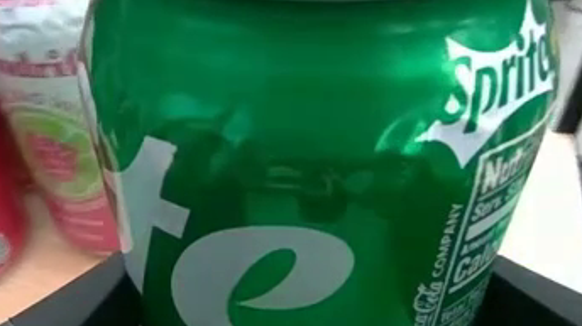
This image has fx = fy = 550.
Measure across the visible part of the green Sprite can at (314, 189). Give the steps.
Actual span ≈ 5.4 cm
Opposite edges: (110, 189), (520, 189)
Span in the image = 520 - 110 = 410 px
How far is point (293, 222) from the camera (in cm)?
6.4
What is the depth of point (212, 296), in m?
0.07
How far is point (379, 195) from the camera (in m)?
0.06
